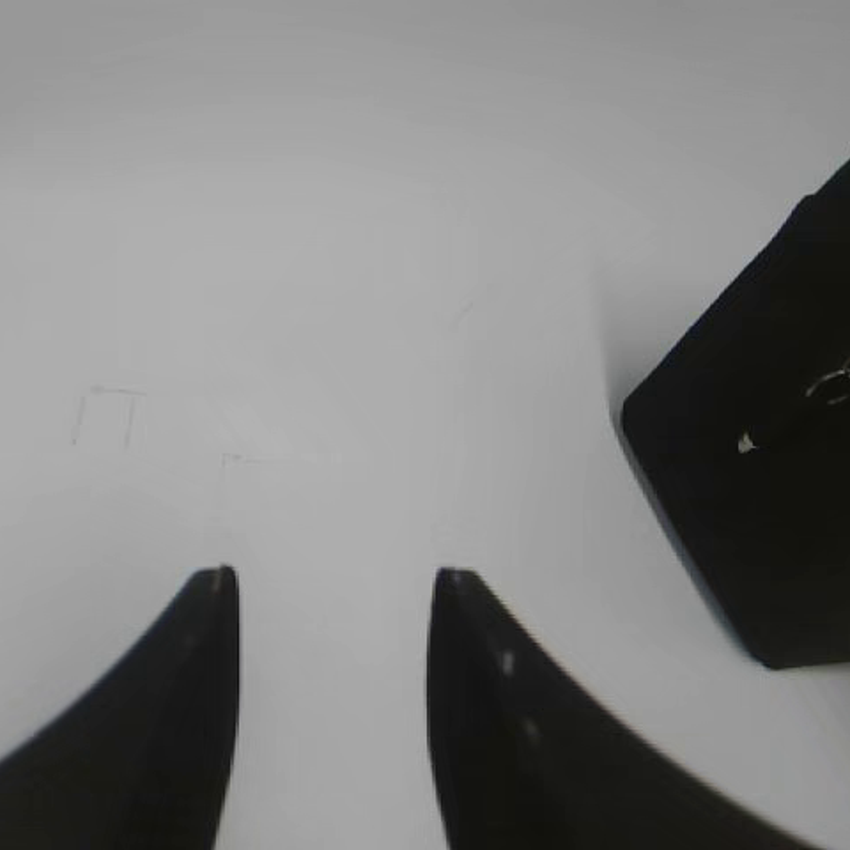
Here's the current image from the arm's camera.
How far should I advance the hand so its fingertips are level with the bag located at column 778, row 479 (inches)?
6.9in.
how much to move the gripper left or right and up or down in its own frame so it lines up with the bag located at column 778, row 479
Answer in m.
Right: 0.155m / down: 0.059m.
